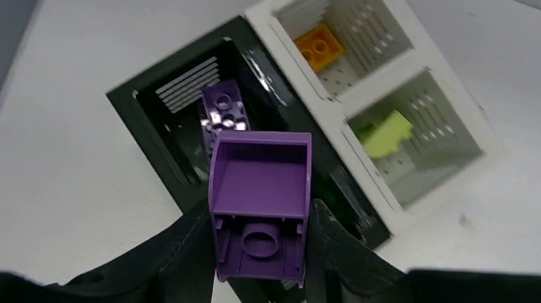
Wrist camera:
Question: If arms enter from the left and right edges of the photo and the nearer arm always does the grasp, should the left arm take the lime brick at pixel column 386, row 134?
Answer: No

Question: If your gaze crosses the photo side to side and lands on the purple brick at pixel column 259, row 187 later than the lime brick at pixel column 386, row 134, which edge is it heading toward, right or left?
Answer: Left

Question: If this scene were split into depth-ordered layers for compositing, would the layer for the purple brick at pixel column 259, row 187 sit below the layer for the lime brick at pixel column 386, row 134?
Answer: No

